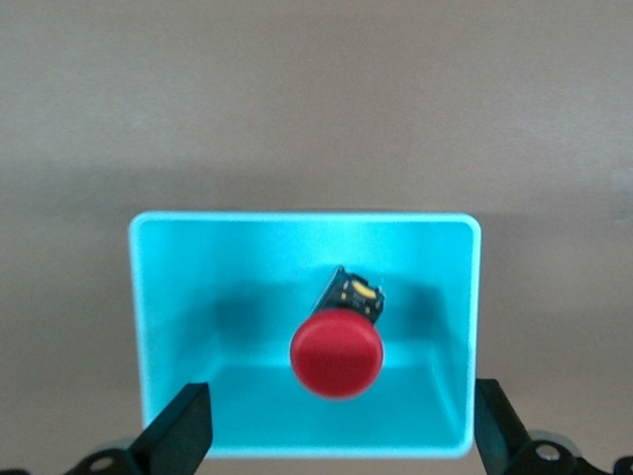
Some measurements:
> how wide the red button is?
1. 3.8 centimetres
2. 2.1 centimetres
1
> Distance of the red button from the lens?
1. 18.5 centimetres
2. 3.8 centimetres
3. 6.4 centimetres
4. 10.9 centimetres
1
